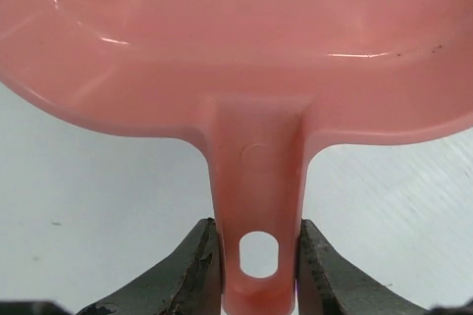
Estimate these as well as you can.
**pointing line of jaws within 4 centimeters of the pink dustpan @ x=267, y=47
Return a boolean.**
false

